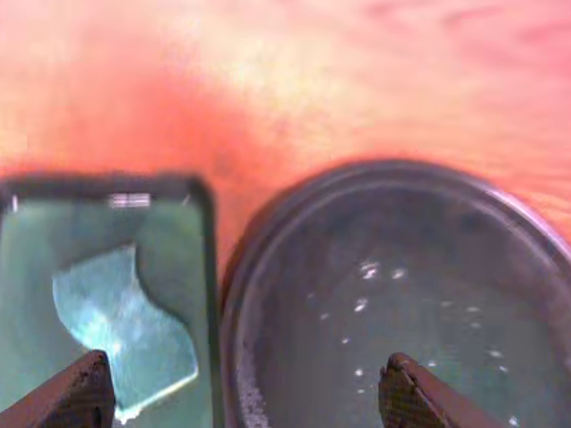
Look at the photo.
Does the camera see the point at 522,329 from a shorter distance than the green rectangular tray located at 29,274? No
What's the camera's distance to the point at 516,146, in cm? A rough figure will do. Maybe 50 centimetres.
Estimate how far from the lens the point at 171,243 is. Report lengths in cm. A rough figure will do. 38 centimetres from the camera.
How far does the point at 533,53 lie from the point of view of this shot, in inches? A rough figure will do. It's roughly 22 inches from the lens.
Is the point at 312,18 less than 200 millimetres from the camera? No
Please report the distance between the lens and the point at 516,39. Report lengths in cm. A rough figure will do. It's about 57 centimetres away.
